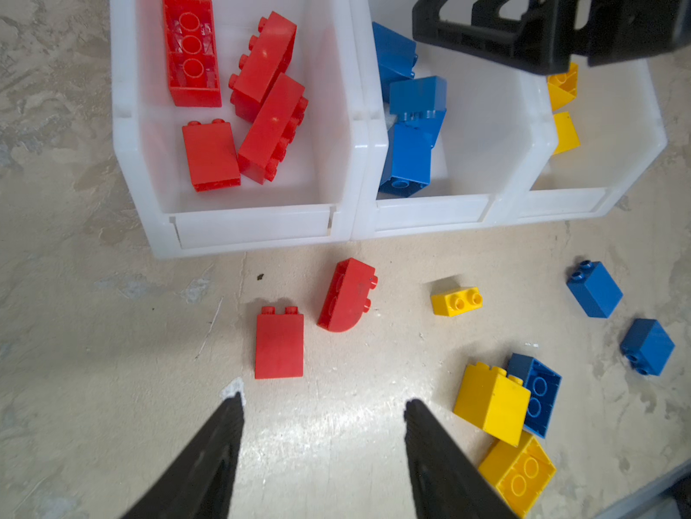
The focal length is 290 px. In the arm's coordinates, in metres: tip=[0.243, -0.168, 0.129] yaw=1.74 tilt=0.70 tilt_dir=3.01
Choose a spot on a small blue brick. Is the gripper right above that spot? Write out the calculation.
Small blue brick: at (542, 381)
Spot straight below the gripper: (287, 366)
Error right in the image ≈ 0.201 m
Error up in the image ≈ -0.019 m
Image right, in the arm's axes = (cos(yaw), sin(yaw)) = (cos(1.74), sin(1.74)) = (-0.168, 0.986)
Image up, in the arm's axes = (-sin(yaw), cos(yaw)) = (-0.986, -0.168)
Move = error right · image right + error up · image up = 0.201 · (-0.168, 0.986) + (-0.019) · (-0.986, -0.168) = (-0.015, 0.201) m
Goal = tip + move = (0.243, -0.168) + (-0.015, 0.201) = (0.228, 0.033) m
Distance to move = √((-0.015)² + 0.201²) = 0.202 m
Lined up (within 0.02 m)? 0.202 ≥ 0.02, so no
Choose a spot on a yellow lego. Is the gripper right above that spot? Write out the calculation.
Yellow lego: at (493, 397)
Spot straight below the gripper: (287, 366)
Error right in the image ≈ 0.145 m
Error up in the image ≈ -0.025 m
Image right, in the arm's axes = (cos(yaw), sin(yaw)) = (cos(1.74), sin(1.74)) = (-0.168, 0.986)
Image up, in the arm's axes = (-sin(yaw), cos(yaw)) = (-0.986, -0.168)
Move = error right · image right + error up · image up = 0.145 · (-0.168, 0.986) + (-0.025) · (-0.986, -0.168) = (0.000, 0.147) m
Goal = tip + move = (0.243, -0.168) + (0.000, 0.147) = (0.243, -0.021) m
Distance to move = √(0.000² + 0.147²) = 0.147 m
Lined up (within 0.02 m)? 0.147 ≥ 0.02, so no
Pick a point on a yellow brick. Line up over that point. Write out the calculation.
Yellow brick: at (458, 301)
Spot straight below the gripper: (287, 366)
Error right in the image ≈ 0.129 m
Error up in the image ≈ 0.039 m
Image right, in the arm's axes = (cos(yaw), sin(yaw)) = (cos(1.74), sin(1.74)) = (-0.168, 0.986)
Image up, in the arm's axes = (-sin(yaw), cos(yaw)) = (-0.986, -0.168)
Move = error right · image right + error up · image up = 0.129 · (-0.168, 0.986) + 0.039 · (-0.986, -0.168) = (-0.060, 0.121) m
Goal = tip + move = (0.243, -0.168) + (-0.060, 0.121) = (0.183, -0.047) m
Distance to move = √((-0.060)² + 0.121²) = 0.135 m
Already lined up (within 0.02 m)? 0.135 ≥ 0.02, so no
